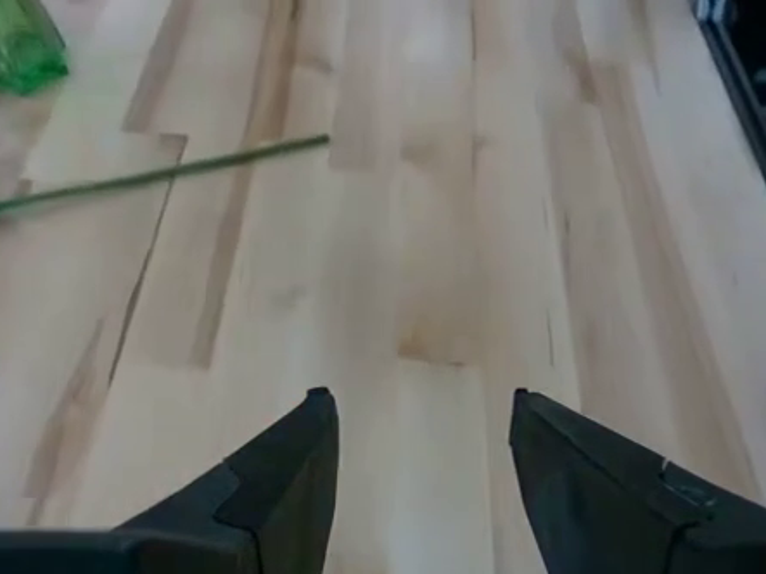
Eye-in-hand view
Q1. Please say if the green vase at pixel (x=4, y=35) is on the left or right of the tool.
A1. left

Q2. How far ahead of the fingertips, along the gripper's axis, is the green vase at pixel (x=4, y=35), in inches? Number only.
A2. 10.8

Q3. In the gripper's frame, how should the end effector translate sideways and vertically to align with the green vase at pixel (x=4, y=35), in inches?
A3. left by 9.3 and up by 4.0

